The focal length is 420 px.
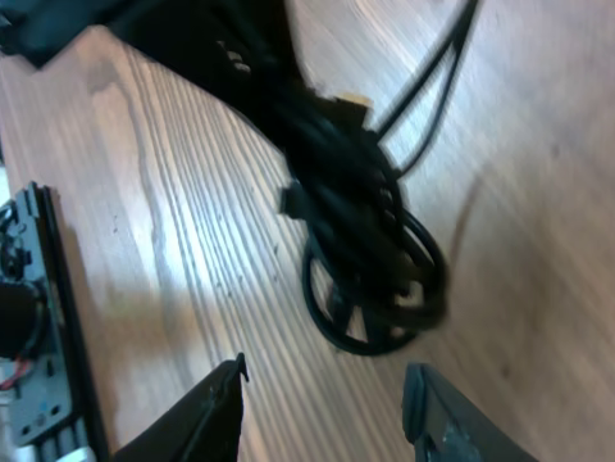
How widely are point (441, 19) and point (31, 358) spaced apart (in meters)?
0.43

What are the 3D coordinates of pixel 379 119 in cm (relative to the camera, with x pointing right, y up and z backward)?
(5.4, 8.3, -30.7)

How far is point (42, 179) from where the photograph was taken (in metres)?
0.47

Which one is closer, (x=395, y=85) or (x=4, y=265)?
(x=395, y=85)

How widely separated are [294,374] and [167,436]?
235mm

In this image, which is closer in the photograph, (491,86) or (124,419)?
(491,86)

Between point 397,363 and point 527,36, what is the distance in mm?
237

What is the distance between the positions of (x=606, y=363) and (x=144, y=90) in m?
0.45

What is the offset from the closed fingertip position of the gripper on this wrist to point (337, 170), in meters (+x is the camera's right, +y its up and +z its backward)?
(0.005, 0.054, -0.040)

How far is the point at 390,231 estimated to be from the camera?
14.8cm

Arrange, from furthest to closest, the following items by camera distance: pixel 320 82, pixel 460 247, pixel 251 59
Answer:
pixel 320 82 → pixel 460 247 → pixel 251 59

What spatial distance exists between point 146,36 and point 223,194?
0.25 metres

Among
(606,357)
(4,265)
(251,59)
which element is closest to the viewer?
(251,59)

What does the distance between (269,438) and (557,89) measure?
299mm

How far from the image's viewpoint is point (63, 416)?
32.8cm

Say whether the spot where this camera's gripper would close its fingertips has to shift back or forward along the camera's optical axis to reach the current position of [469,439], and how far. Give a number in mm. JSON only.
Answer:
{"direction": "back", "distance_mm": 35}

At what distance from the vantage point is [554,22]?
0.885ft

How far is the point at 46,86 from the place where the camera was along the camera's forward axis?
1.666ft

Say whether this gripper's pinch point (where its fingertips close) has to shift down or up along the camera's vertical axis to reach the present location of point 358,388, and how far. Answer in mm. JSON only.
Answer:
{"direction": "down", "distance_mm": 66}

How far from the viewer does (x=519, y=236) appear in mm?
247

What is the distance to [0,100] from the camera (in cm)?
54.6

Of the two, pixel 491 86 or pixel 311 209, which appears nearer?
pixel 311 209

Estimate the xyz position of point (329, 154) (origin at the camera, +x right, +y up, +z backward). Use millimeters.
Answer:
(7, 25, -134)

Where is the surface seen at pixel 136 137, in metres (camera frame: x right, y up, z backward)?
(-0.167, 0.091, -0.416)

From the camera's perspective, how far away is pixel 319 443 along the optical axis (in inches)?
10.54

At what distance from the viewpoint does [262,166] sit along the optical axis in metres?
0.34

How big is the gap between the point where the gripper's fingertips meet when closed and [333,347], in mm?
191
